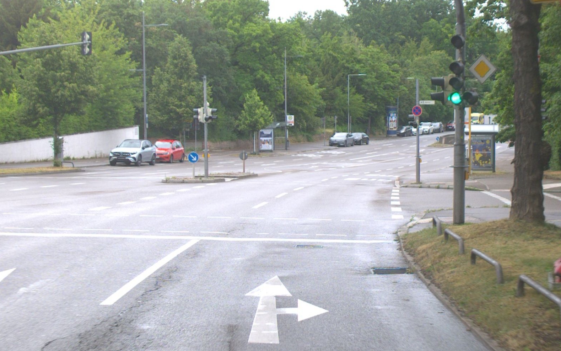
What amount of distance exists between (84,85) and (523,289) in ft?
180

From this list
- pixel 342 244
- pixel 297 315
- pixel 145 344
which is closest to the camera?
pixel 145 344

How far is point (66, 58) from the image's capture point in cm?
6536

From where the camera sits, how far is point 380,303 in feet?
40.9

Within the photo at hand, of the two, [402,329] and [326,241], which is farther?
[326,241]

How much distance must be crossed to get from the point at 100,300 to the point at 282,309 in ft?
6.07

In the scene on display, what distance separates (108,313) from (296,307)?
1.96m

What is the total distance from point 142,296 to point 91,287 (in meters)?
0.84

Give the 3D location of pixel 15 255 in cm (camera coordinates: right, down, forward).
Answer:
(-362, 109, 1657)

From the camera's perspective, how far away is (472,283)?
1289 centimetres

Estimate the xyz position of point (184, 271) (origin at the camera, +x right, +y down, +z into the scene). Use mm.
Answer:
(-1181, 1174, 15048)

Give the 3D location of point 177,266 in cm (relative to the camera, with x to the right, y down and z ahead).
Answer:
(-131, 115, 1541)

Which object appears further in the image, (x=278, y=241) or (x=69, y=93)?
(x=69, y=93)

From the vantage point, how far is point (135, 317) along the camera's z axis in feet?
36.3

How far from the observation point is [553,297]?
33.9 feet

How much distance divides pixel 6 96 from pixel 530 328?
2765 inches

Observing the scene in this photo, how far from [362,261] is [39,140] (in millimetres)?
60891

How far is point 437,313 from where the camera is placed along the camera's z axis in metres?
11.8

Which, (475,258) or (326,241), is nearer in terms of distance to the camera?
(475,258)

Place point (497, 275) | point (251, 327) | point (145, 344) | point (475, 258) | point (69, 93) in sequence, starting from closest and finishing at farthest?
point (145, 344) → point (251, 327) → point (497, 275) → point (475, 258) → point (69, 93)

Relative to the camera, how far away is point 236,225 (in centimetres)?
2336

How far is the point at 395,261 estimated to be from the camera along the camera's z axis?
1680 centimetres

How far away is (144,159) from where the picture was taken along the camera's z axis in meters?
75.6
